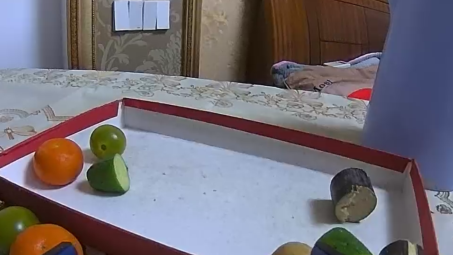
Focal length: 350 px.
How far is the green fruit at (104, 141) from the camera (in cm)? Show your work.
True size ≈ 3.4 cm
Edge pixels: (90, 146), (124, 135)
Size in pixels = sqrt((124 - 90)^2 + (146 - 135)^2) = 36 px
Depth = focal length * true size / size in pixels = 350 * 3.4 / 36 = 33.1 cm
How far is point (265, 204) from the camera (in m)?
0.272
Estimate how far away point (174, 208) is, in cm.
26.5
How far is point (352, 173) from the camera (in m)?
0.252
